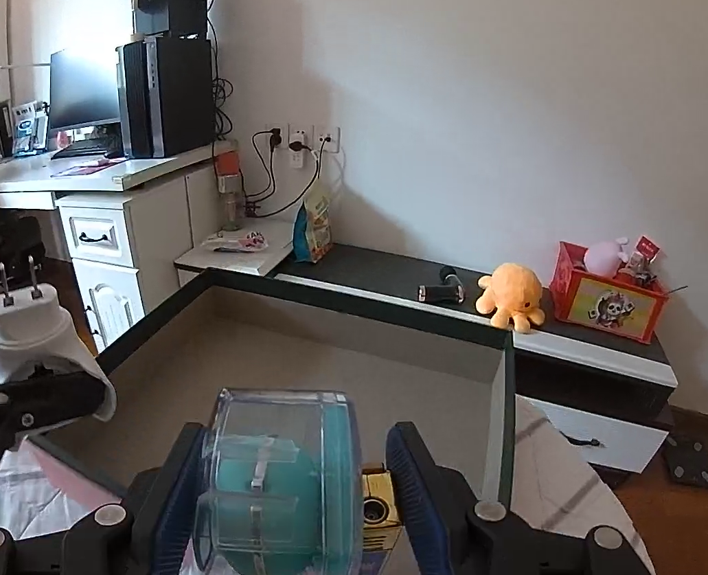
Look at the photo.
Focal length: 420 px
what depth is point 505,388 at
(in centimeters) 28.6
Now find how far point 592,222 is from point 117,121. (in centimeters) 161.8
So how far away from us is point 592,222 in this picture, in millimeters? 1157
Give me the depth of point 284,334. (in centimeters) 38.5
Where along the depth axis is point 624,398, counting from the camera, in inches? 38.2
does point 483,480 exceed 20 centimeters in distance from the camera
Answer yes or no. Yes.
